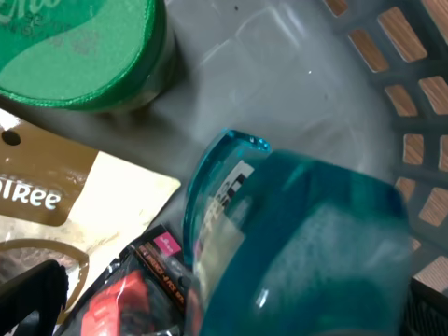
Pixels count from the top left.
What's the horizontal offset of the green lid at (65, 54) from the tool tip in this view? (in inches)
Roughly 1.7 inches left.
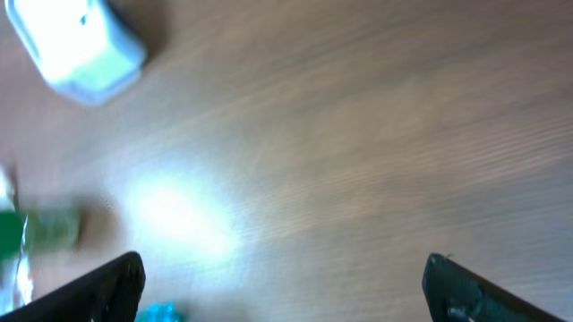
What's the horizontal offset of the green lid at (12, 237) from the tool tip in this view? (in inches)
Roughly 11.1 inches left.
